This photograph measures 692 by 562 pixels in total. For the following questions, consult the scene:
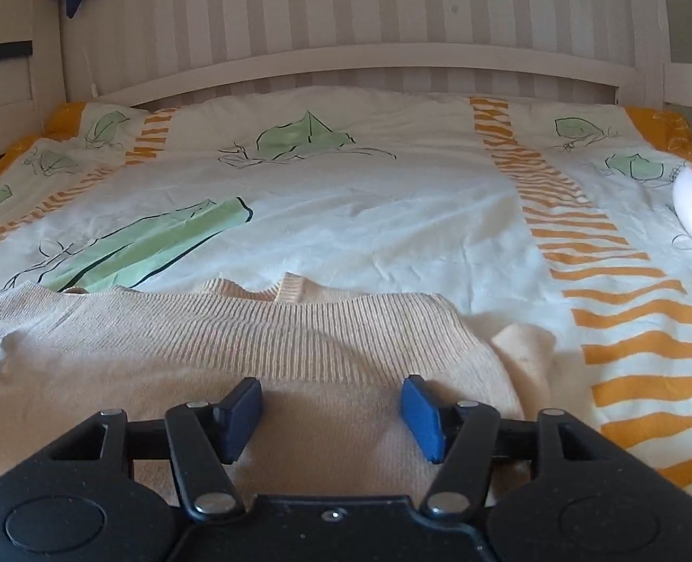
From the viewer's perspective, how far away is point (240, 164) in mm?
701

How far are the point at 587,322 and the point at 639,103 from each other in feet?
3.46

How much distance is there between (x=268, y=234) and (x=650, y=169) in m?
0.61

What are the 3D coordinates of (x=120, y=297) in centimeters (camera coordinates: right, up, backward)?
(-12.5, -0.8, -19.4)

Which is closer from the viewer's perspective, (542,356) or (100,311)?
(542,356)

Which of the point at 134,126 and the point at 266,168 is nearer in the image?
the point at 266,168

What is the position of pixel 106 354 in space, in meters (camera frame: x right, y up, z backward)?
(-0.103, -0.031, -0.146)

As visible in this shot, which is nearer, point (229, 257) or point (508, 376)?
point (508, 376)

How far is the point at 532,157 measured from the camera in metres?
0.62

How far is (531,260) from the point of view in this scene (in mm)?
266

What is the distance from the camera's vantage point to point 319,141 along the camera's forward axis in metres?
0.80

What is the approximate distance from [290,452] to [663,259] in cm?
31.1

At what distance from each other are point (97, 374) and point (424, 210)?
30.3cm

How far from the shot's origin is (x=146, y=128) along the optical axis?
905mm

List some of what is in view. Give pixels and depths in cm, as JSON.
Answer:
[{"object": "beige ribbed knit sweater", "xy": [203, 373], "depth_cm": 13.7}]

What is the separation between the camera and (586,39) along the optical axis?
80.5cm

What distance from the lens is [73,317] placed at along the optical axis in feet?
0.57

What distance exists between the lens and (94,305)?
0.602 ft
